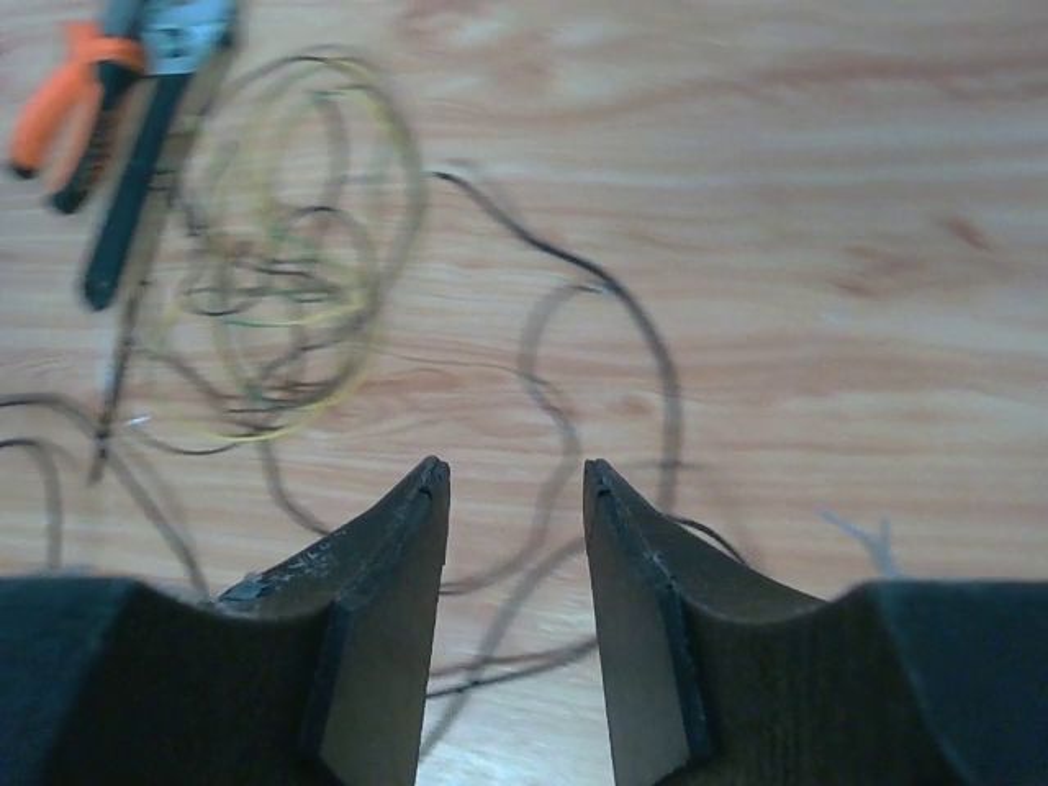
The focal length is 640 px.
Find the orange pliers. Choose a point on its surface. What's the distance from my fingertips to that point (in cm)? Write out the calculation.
Where the fingertips would meet: at (491, 472), depth ≈ 14.9 cm
Orange pliers: at (82, 97), depth ≈ 34.1 cm
Ahead = object depth - fingertip depth = 34.1 - 14.9 = 19.2 cm
Right of the fingertips ≈ -23.0 cm
Down from the fingertips ≈ -17.7 cm
Distance = √(ahead² + right² + down²) = √(19.2² + (-23.0)² + (-17.7)²) = 34.8 cm
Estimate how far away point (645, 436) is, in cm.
26.9
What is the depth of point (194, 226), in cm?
33.2
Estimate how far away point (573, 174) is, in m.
0.282
